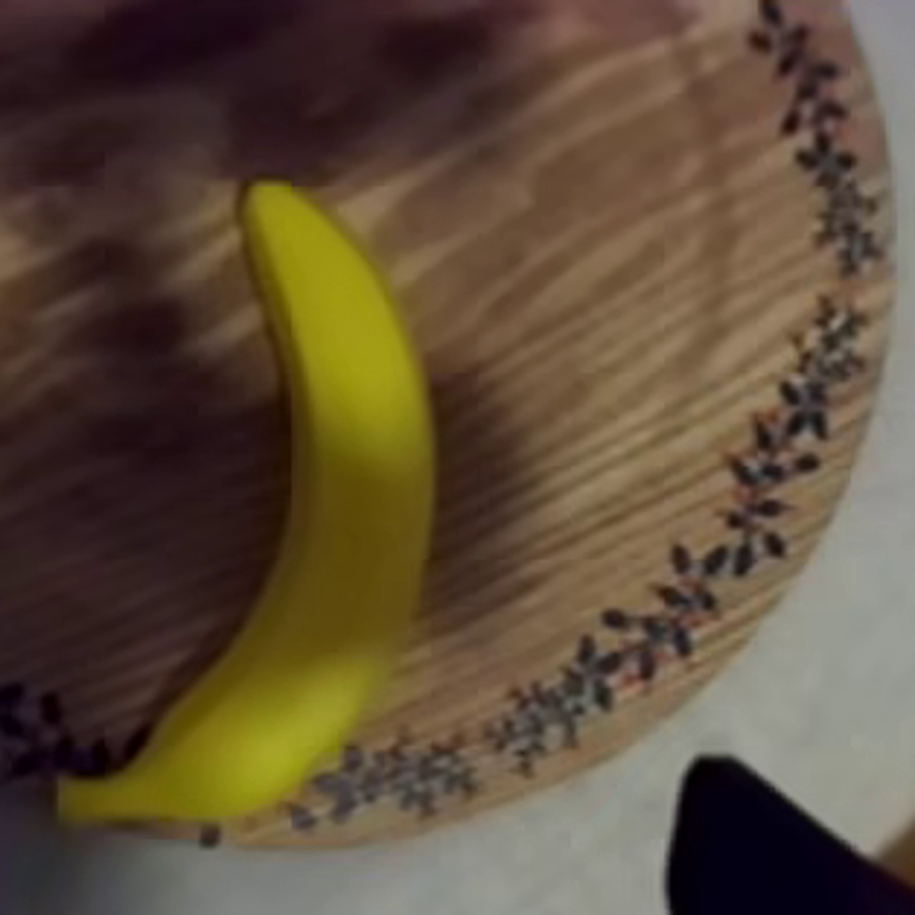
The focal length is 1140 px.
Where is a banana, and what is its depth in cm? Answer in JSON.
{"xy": [266, 718], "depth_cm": 23.1}
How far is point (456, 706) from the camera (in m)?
0.267
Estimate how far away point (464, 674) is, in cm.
26.7
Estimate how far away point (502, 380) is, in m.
0.263
